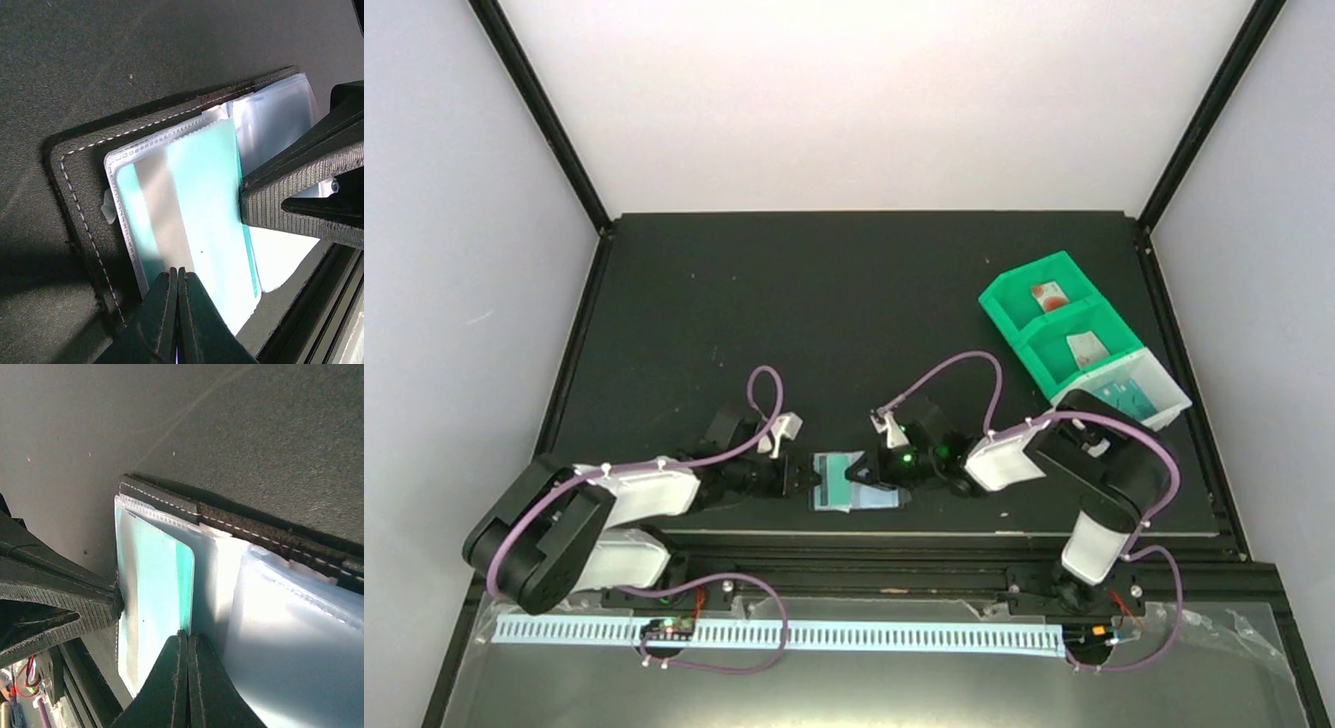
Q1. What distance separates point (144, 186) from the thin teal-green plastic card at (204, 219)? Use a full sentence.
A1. The segment joining point (144, 186) and the thin teal-green plastic card at (204, 219) has a length of 3.1cm.

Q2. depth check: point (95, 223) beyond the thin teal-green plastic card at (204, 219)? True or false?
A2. false

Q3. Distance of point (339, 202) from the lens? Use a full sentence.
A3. From the viewpoint of this photo, point (339, 202) is 14.3cm away.

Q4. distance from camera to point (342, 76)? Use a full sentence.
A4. The distance from the camera to point (342, 76) comes out to 24.3cm.

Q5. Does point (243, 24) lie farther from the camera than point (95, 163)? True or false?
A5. true

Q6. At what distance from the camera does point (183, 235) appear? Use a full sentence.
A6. In this image, the depth of point (183, 235) is roughly 10.3cm.

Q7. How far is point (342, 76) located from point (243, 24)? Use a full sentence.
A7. distance from point (342, 76) to point (243, 24) is roughly 14.8cm

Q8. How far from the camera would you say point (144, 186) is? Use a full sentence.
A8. From where the picture was taken, point (144, 186) is about 9.0cm away.

